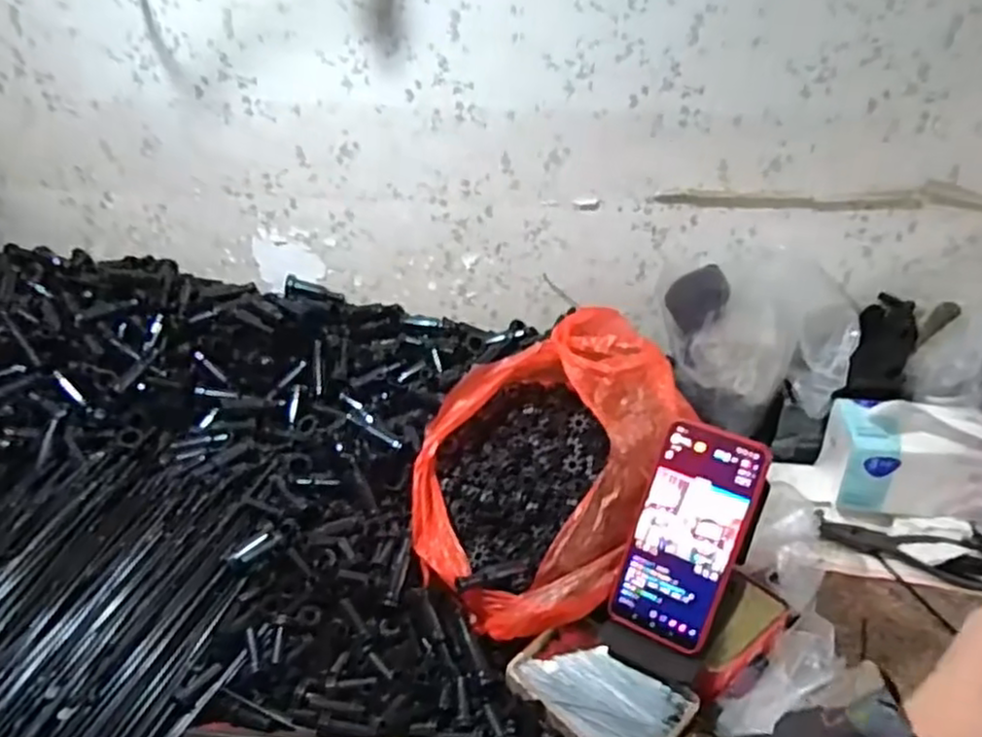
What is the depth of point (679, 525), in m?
0.524
